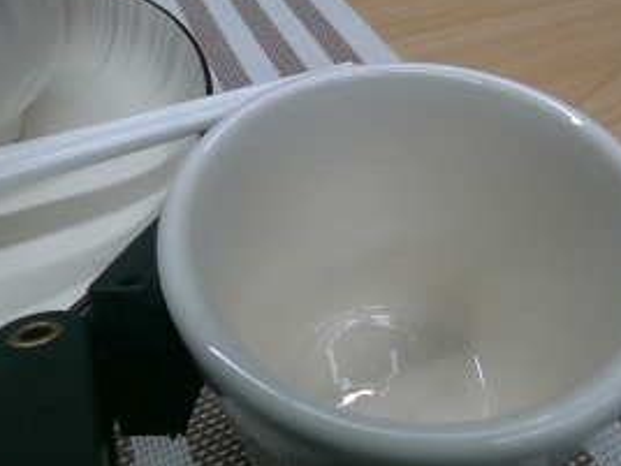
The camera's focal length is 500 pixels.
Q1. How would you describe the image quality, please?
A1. Slightly soft and low-resolution, with muted lighting.

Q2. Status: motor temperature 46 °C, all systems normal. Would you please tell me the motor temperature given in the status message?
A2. The motor temperature is 46 °C.

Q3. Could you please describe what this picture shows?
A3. A white, rounded cup or bowl sits on a striped woven mat on a wooden surface, with other pale dishes and a long white stick-like object beside it and part of a dark gripper at the lower left.

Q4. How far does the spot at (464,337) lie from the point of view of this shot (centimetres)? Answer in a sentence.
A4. From the viewpoint of this photo, the spot at (464,337) is 10.8cm away.

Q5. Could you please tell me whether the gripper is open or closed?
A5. I'm afraid only part of the dark gripper is visible at the lower left, so I can't tell whether it is open or closed.

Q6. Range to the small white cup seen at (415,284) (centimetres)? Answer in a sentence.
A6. The scene depth at the small white cup seen at (415,284) is 10.8cm.

